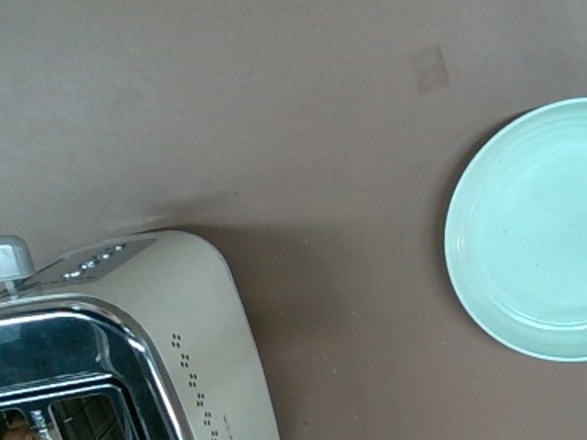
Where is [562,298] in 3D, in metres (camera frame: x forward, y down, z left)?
(0.465, 0.061, -0.211)

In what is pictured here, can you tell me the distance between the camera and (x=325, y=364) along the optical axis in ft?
1.683

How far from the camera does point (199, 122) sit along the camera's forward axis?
484mm

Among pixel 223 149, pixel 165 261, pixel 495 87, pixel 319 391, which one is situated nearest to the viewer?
pixel 165 261

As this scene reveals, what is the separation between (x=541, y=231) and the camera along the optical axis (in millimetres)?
457

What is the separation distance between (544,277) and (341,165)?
180 millimetres

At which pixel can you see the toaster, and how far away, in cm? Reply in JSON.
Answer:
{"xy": [98, 420], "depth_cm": 37.2}

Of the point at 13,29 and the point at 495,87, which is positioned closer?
the point at 495,87

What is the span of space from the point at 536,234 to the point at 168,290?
27.3cm

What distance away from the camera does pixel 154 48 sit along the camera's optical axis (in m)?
0.477

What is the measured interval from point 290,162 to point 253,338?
0.150 m

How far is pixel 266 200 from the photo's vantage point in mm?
489

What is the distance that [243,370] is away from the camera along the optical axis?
17.91 inches

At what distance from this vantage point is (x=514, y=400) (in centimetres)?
49.7

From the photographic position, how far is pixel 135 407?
13.23 inches

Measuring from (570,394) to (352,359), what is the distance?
185mm

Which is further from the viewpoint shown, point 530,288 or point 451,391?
point 451,391

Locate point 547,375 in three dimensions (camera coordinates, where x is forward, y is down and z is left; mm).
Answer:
(488, 128, -211)
